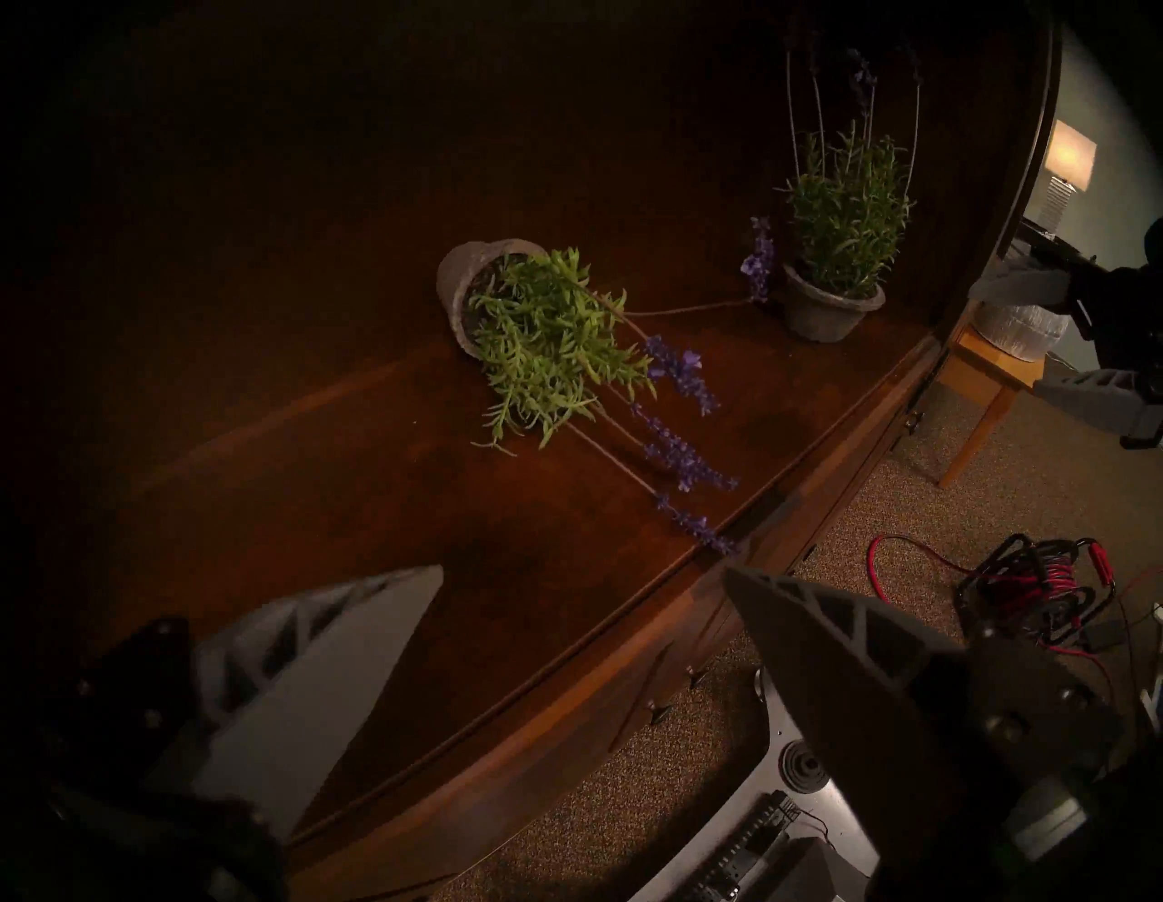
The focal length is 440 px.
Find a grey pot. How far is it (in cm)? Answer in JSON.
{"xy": [817, 314], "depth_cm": 39.5}
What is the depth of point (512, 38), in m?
0.268
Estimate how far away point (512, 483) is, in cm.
28.5
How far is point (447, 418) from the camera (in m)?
0.325
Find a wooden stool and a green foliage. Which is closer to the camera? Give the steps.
Wooden stool: pixel (979, 371), depth ≈ 106.5 cm
Green foliage: pixel (547, 346), depth ≈ 29.9 cm
Comparison: 29.9 < 106.5
Closer to the camera: green foliage
